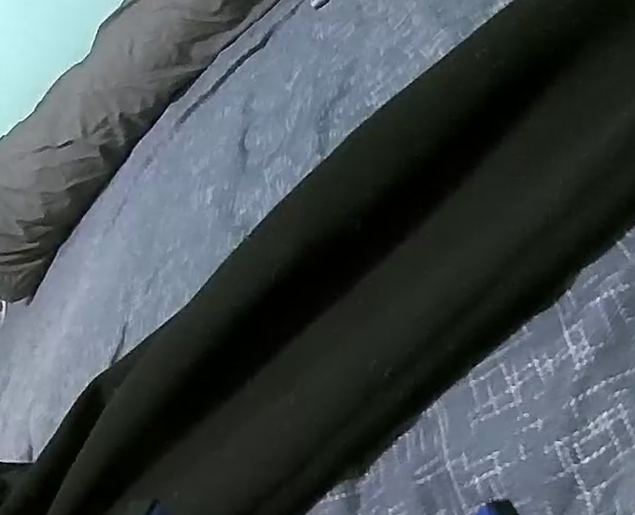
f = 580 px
Q1. Estimate depth: point column 197, row 37. (Unit: millimeters)
A1. 813

Q2. Quick one: depth of point column 167, row 104 (millimeters)?
A2. 875

Q3. Please give distance of point column 167, row 104 from point column 208, row 417. (Unit: millimeters)
A3. 724

Q4. For this image, determine the depth of point column 234, row 44. (Unit: millimeters)
A4. 791

Q5. What's the depth of point column 69, row 126 in this frame (millimeters)?
A5. 917

Q6. Which is at less depth: point column 208, row 417 or point column 600, row 199?
A6. point column 600, row 199

Q7. If you stretched a string from point column 197, row 37 straight to point column 600, row 199, how long would it be (millimeters)?
A7. 767

Q8. What's the depth of point column 588, row 130 in this frame (millimeters)?
A8. 179

